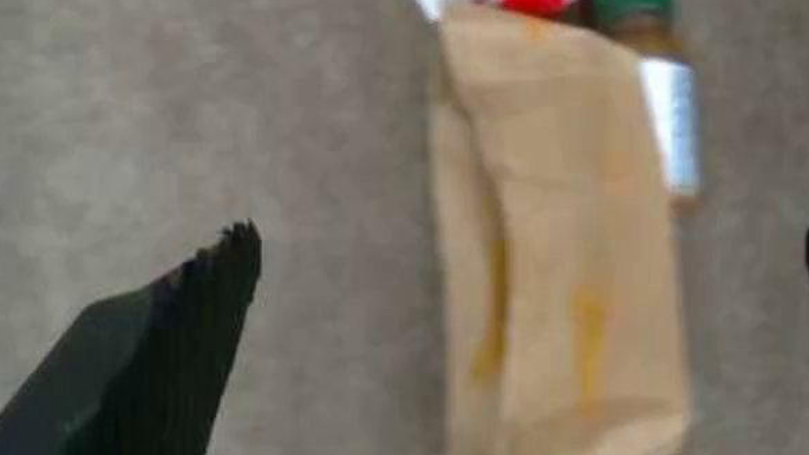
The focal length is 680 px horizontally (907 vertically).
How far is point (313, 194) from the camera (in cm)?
35.9
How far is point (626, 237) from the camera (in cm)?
30.3
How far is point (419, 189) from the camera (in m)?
0.36
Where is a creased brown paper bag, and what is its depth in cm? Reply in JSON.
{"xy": [567, 398], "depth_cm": 29.2}
